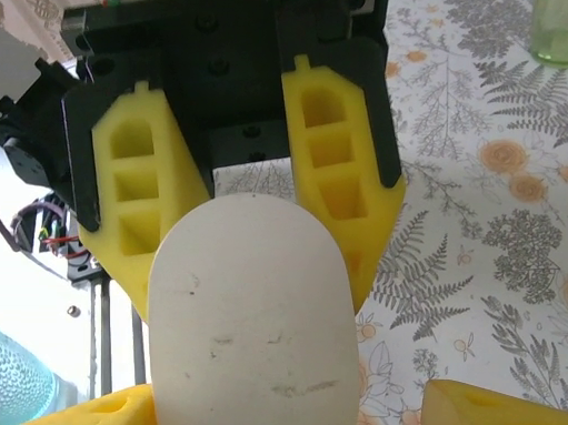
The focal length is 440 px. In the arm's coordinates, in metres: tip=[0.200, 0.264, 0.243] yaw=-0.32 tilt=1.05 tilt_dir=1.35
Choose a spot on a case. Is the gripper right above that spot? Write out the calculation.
Case: at (252, 350)
Spot straight below the gripper: (296, 403)
Error right in the picture ≈ -0.005 m
Error up in the picture ≈ 0.005 m
Picture right, in the arm's axes = (cos(yaw), sin(yaw)) = (cos(-0.32), sin(-0.32)) = (0.949, -0.315)
Picture up, in the arm's axes = (-sin(yaw), cos(yaw)) = (0.315, 0.949)
Move = error right × picture right + error up × picture up = -0.005 × (0.949, -0.315) + 0.005 × (0.315, 0.949) = (-0.003, 0.006) m
New position = tip + move = (0.200, 0.264) + (-0.003, 0.006) = (0.197, 0.270) m
Length of the move = √((-0.003)² + 0.006²) = 0.007 m
Lined up (within 0.02 m)? 0.007 < 0.02, so yes
